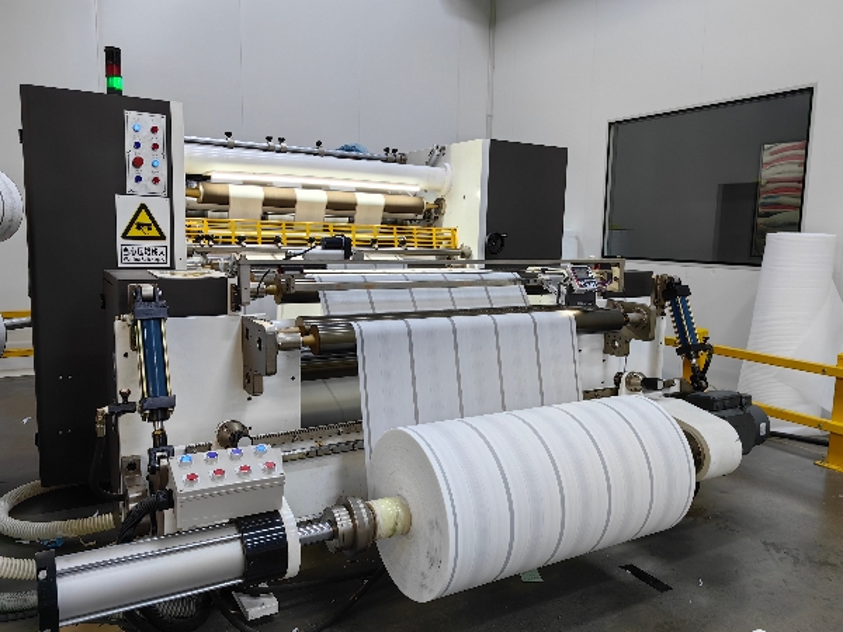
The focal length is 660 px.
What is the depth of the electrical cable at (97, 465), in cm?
210.1
